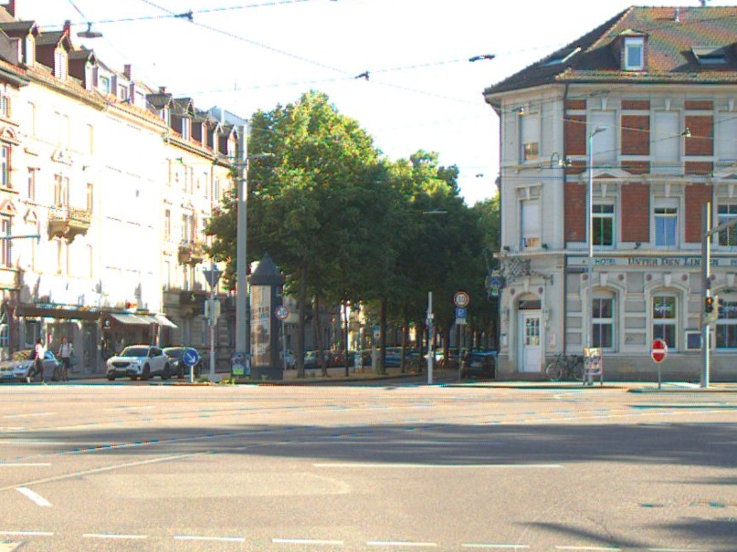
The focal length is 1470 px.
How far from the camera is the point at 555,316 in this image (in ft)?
192

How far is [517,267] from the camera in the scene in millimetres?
60066

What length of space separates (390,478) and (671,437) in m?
7.72

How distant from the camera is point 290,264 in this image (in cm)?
7035

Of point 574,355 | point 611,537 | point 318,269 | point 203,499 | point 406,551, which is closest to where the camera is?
point 406,551

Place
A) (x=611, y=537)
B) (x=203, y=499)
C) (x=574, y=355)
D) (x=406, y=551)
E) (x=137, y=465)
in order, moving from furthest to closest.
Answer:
(x=574, y=355) > (x=137, y=465) > (x=203, y=499) > (x=611, y=537) > (x=406, y=551)

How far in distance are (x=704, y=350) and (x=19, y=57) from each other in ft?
130

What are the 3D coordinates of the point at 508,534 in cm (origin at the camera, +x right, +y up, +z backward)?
(106, -187, -1123)

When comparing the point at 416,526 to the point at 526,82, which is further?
the point at 526,82

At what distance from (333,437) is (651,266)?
40169 mm

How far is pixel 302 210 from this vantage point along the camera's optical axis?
217 ft

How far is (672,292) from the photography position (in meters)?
59.3

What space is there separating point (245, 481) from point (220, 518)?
3001 mm

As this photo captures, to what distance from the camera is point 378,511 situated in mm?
12404

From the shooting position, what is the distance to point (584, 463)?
17.4 m

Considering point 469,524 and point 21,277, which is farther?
point 21,277

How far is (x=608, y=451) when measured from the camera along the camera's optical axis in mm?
19230

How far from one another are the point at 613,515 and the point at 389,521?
79.3 inches

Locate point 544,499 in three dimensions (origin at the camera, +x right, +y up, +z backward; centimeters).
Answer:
(161, -196, -1365)

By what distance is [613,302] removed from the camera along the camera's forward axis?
194 ft

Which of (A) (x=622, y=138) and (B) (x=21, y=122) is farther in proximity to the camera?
(B) (x=21, y=122)

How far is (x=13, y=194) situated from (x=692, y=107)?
113 ft

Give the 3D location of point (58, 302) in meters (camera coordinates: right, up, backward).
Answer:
(-16.51, -1.34, -77.79)
